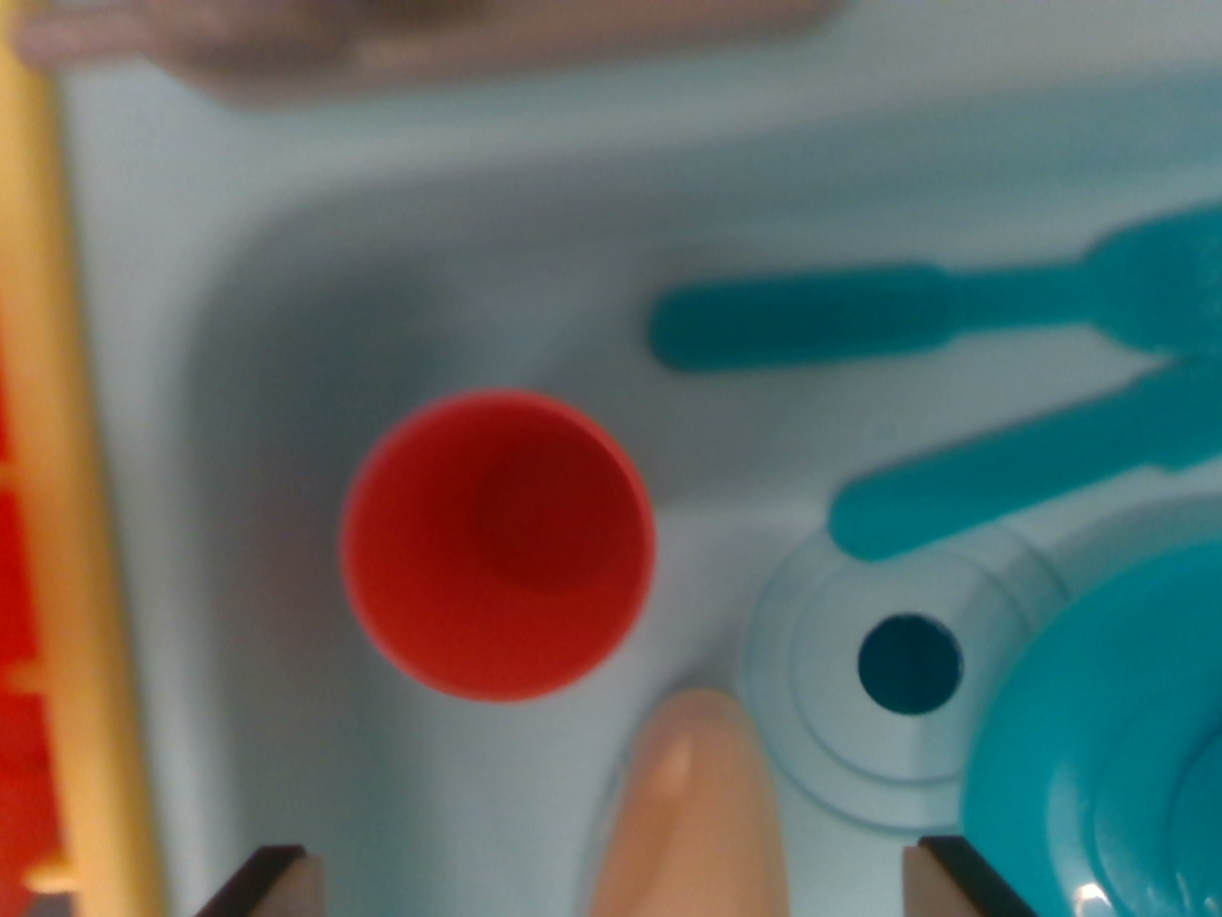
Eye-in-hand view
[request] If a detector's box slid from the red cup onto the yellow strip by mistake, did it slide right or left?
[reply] left
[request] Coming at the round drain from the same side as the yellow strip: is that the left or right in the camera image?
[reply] left
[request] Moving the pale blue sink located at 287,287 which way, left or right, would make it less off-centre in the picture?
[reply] right
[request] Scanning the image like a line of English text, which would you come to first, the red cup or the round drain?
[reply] the red cup
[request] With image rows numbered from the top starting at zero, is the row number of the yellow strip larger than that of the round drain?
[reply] no
